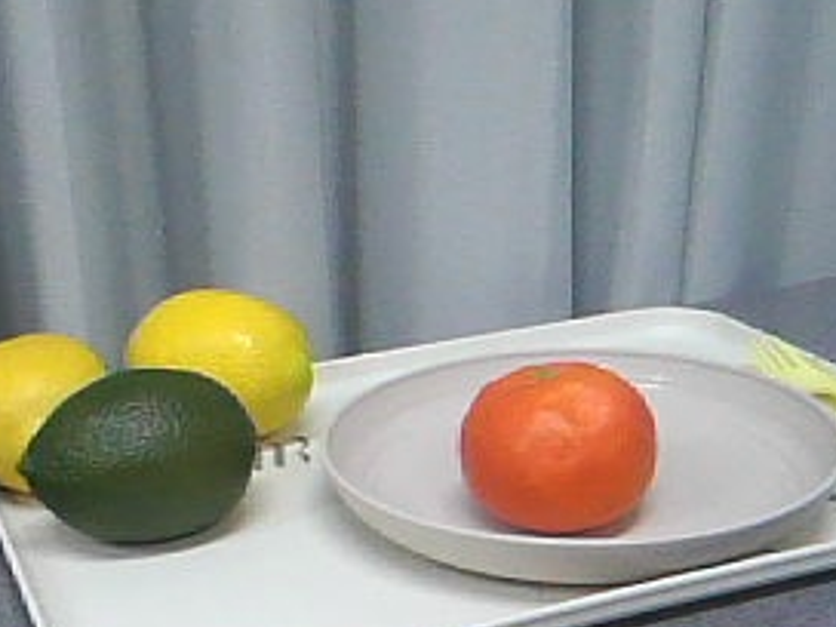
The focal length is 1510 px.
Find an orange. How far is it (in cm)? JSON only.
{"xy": [554, 437], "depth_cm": 51.9}
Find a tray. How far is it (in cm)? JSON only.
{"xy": [290, 603], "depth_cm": 52.0}
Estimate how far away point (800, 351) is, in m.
0.702
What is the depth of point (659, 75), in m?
0.745
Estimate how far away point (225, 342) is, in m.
0.619
